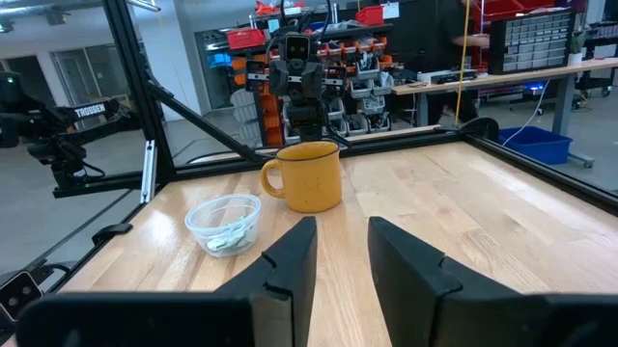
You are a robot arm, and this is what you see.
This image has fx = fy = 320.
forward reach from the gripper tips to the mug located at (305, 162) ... 35.2 centimeters
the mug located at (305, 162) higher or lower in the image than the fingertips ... higher
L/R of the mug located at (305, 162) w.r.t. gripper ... left
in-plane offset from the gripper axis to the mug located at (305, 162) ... left by 1.9 centimeters, down by 8.9 centimeters
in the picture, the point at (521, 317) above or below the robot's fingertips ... below
